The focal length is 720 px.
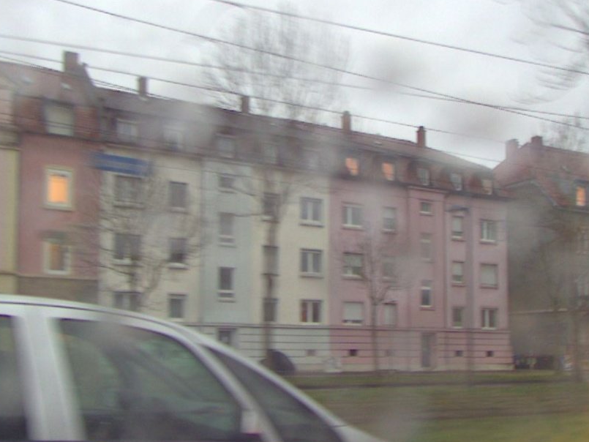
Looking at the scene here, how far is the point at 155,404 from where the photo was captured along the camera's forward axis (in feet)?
9.53

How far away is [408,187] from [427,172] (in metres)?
2.43

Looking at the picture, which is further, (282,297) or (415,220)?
(415,220)

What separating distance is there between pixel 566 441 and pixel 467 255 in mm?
45083

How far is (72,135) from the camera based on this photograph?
350 inches

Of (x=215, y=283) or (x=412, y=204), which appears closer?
(x=215, y=283)

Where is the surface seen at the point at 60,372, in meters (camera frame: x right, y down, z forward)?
(-0.90, 0.55, 2.68)

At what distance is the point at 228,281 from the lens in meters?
42.4

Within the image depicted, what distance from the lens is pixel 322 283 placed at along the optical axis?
150 feet

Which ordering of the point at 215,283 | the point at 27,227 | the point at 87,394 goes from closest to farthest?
the point at 87,394
the point at 27,227
the point at 215,283

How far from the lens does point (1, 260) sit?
3502 centimetres

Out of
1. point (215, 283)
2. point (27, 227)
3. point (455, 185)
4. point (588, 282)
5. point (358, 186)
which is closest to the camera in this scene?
point (27, 227)

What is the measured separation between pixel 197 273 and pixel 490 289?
2306 cm

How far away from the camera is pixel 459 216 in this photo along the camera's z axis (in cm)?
5251

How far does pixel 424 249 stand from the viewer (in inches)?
2006

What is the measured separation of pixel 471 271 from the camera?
172ft

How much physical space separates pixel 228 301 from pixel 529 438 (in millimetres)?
33780

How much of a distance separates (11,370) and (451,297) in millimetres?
50155

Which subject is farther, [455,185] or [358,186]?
[455,185]

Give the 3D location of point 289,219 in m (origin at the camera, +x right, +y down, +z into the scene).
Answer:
(-0.41, -0.03, 45.17)

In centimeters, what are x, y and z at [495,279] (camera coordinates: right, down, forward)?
(1465, 423, 5359)

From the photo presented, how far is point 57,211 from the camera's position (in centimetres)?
3789

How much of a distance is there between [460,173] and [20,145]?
30.9 meters
